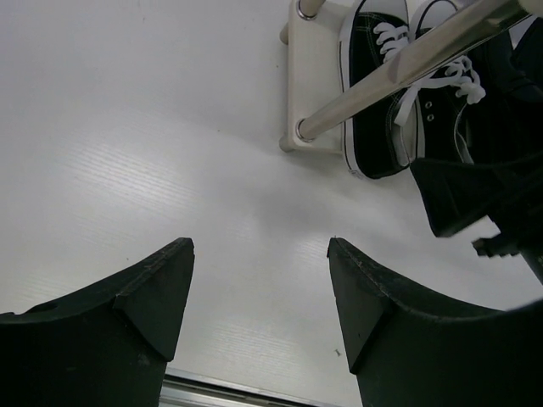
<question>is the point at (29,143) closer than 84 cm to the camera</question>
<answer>yes</answer>
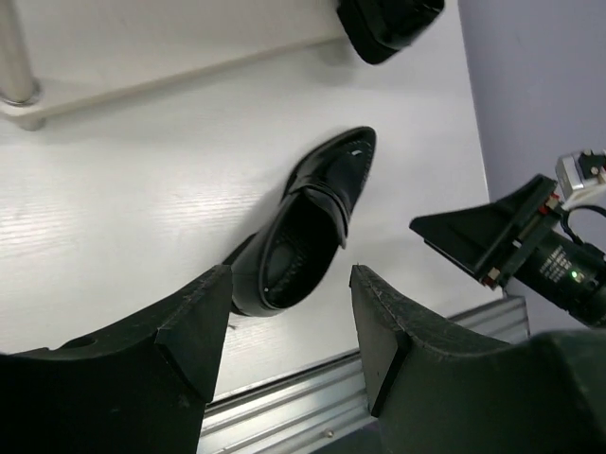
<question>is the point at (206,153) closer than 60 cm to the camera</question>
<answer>yes</answer>
